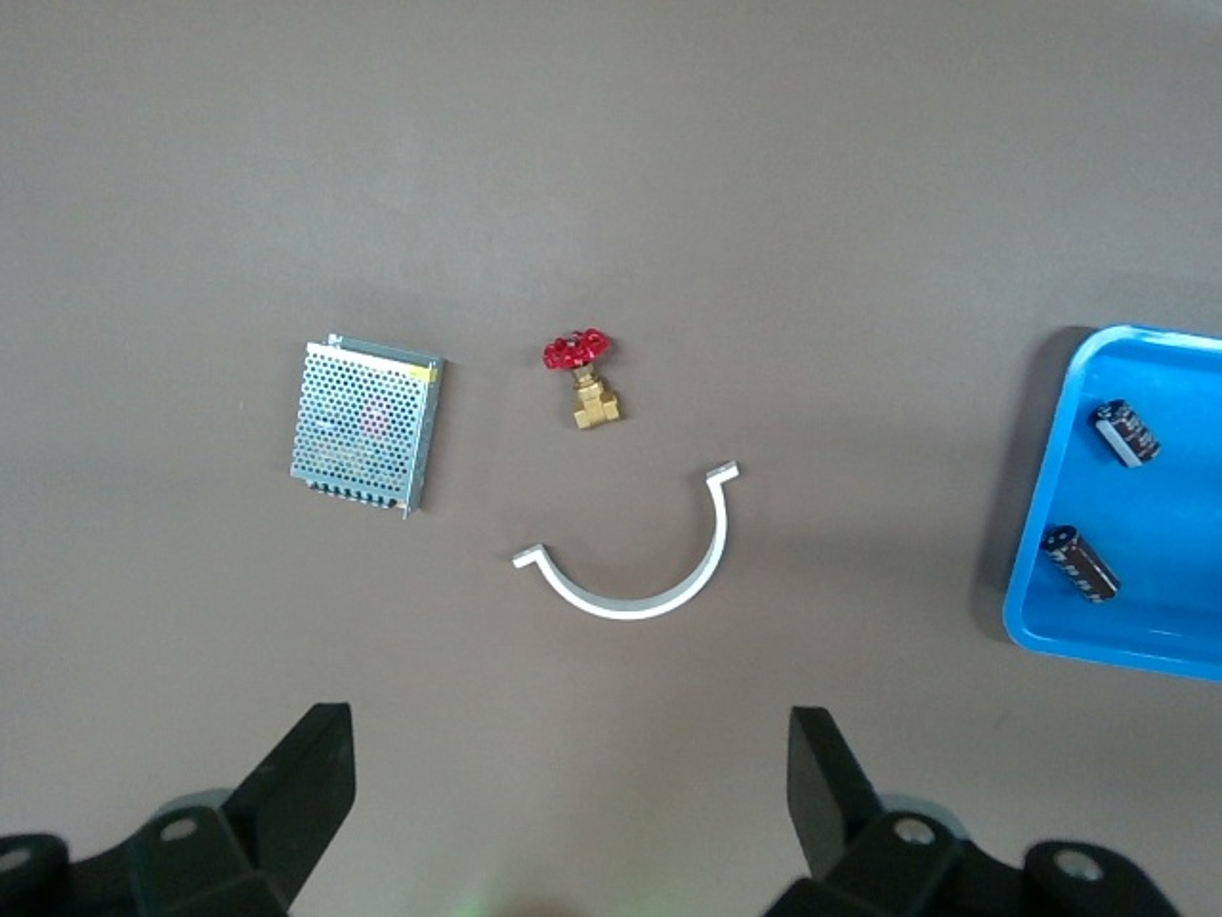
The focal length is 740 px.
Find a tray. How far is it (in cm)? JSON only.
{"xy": [1152, 516], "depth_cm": 59.4}
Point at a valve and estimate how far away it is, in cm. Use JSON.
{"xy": [575, 352], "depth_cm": 55.8}
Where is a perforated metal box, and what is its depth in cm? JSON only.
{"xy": [367, 409], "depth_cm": 58.4}
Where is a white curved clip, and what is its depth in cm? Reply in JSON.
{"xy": [621, 610], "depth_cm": 61.8}
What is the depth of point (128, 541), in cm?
64.9
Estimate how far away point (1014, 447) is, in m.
0.593
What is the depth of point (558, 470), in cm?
61.7
